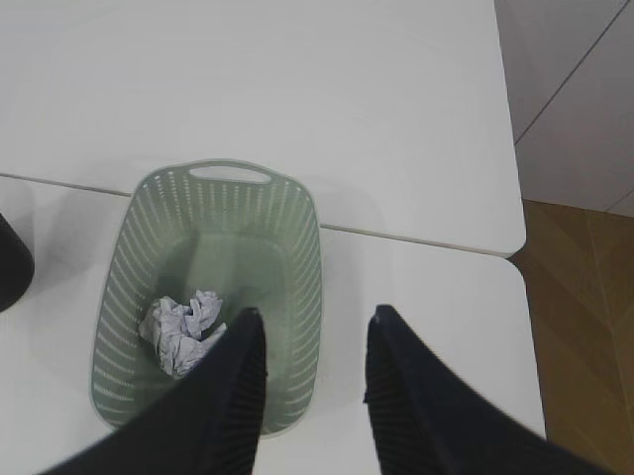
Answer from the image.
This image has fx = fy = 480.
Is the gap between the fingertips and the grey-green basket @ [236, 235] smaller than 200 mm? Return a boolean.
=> False
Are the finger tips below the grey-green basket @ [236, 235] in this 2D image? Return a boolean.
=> True
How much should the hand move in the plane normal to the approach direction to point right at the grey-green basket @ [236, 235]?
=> Left: 71 mm and down: 137 mm
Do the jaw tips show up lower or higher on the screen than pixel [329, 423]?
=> Higher
